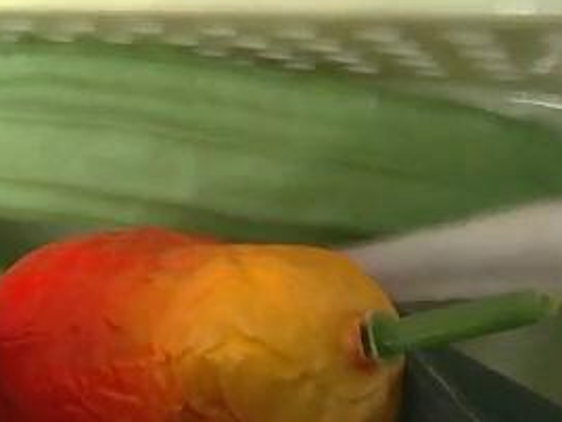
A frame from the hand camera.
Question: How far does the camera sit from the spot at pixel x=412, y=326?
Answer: It's 116 millimetres away.

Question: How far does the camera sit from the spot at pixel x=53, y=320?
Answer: It's 111 millimetres away.

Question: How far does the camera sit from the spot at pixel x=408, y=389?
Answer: It's 110 millimetres away.

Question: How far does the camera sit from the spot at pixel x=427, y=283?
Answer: It's 142 millimetres away.

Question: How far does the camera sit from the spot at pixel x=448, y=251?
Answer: It's 141 millimetres away.

